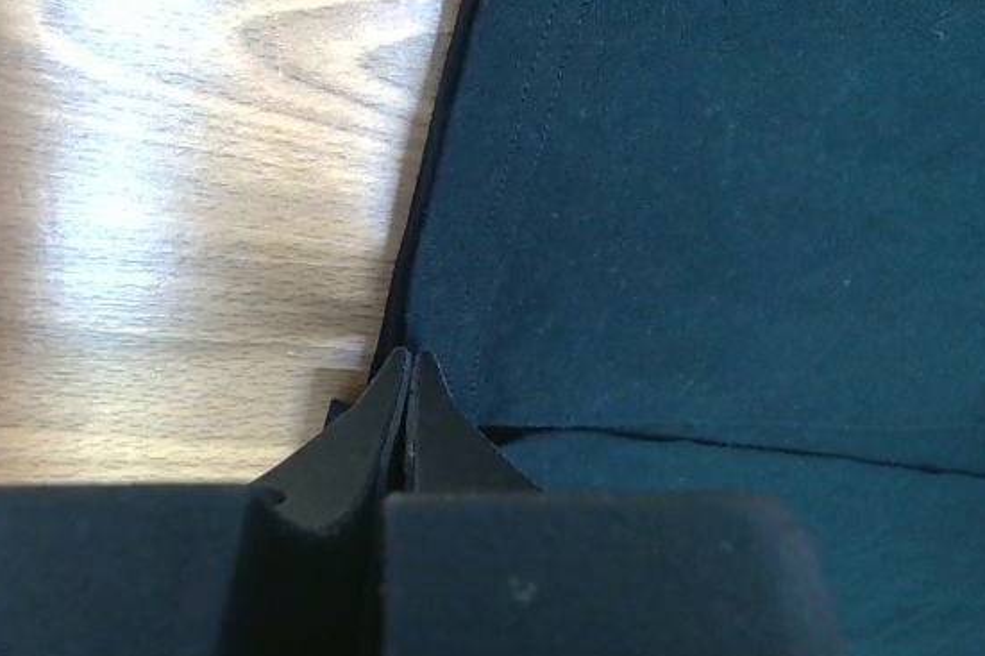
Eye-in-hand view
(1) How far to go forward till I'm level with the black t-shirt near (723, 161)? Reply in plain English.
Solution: The black t-shirt near (723, 161) is 0.043 m ahead.
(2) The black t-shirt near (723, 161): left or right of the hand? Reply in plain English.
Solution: Pretty sure it's right.
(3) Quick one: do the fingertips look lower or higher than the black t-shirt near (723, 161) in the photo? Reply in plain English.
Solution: In the photo, the fingertips appear lower than the black t-shirt near (723, 161).
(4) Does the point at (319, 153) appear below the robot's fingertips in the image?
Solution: No.
